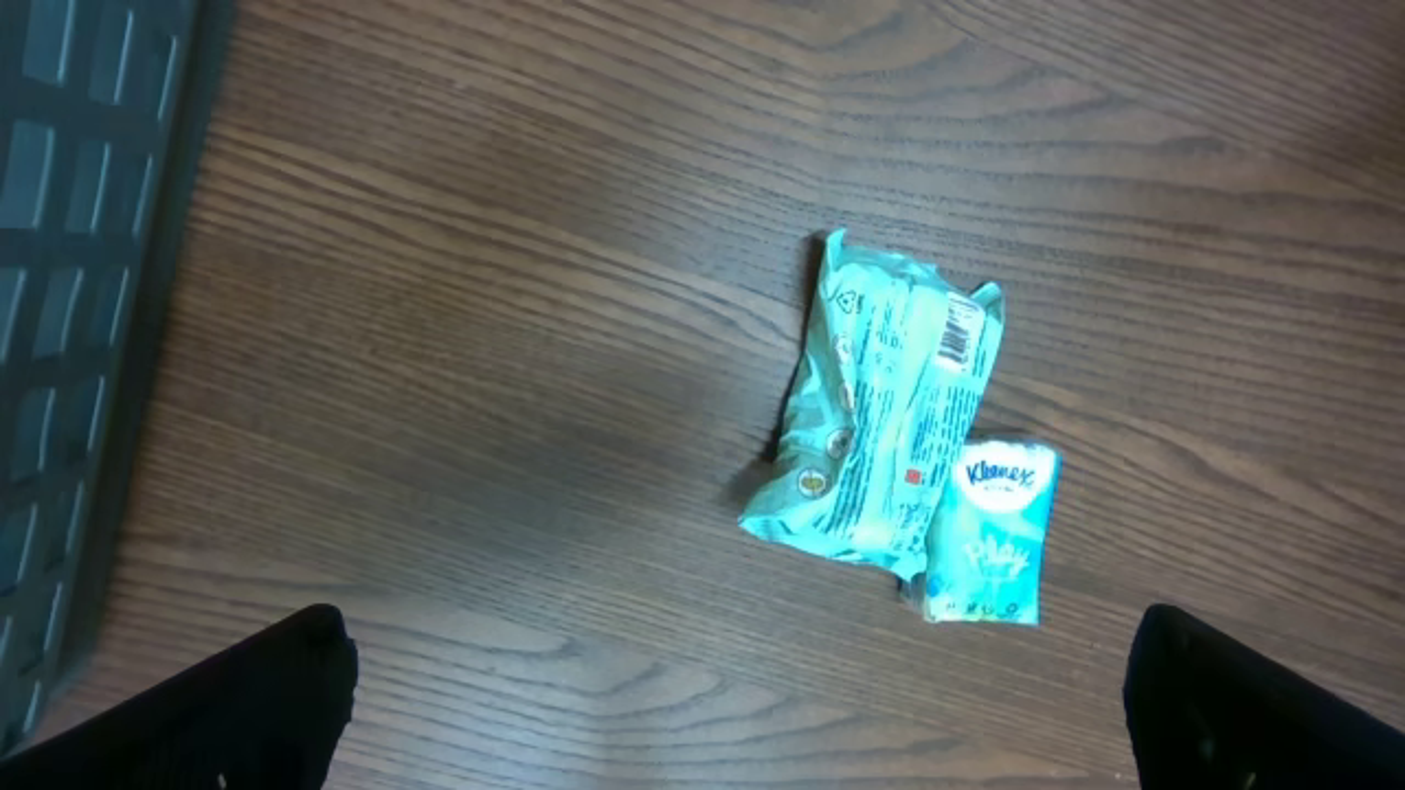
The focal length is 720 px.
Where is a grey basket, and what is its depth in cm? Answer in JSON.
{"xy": [104, 110], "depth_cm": 19.2}
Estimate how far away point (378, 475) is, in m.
0.287
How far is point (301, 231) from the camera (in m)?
0.271
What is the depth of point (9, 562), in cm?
20.9
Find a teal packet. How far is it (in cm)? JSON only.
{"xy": [901, 332], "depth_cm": 26.9}
